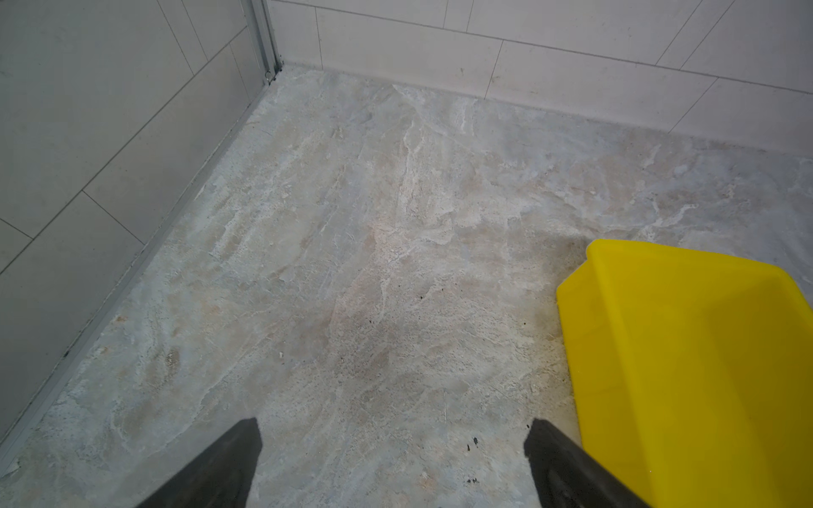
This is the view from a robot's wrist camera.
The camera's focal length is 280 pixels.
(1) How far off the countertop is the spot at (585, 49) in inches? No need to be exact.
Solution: about 3 in
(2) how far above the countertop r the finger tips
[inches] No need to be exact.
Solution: about 6 in
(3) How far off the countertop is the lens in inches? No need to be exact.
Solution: about 10 in
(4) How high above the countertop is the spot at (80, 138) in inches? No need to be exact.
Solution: about 3 in
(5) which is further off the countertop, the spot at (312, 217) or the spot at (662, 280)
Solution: the spot at (662, 280)
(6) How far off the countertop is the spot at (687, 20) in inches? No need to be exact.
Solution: about 4 in
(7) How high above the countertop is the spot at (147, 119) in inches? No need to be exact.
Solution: about 2 in
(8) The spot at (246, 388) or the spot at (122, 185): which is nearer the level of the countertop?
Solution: the spot at (246, 388)
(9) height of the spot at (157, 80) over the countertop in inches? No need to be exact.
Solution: about 3 in
